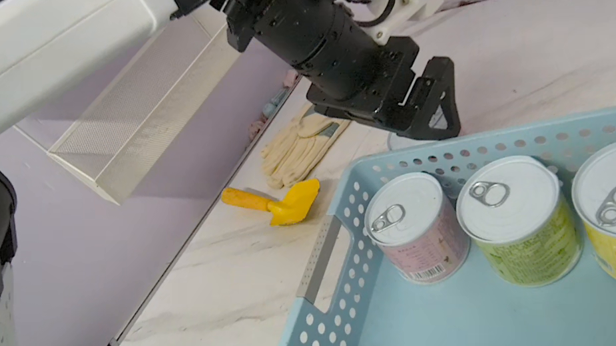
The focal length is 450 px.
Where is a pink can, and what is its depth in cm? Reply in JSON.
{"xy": [414, 229], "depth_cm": 37.5}
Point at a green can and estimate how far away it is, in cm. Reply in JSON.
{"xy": [512, 204], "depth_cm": 33.4}
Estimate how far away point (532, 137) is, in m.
0.345
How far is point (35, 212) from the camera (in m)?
0.673
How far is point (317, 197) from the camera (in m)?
0.594
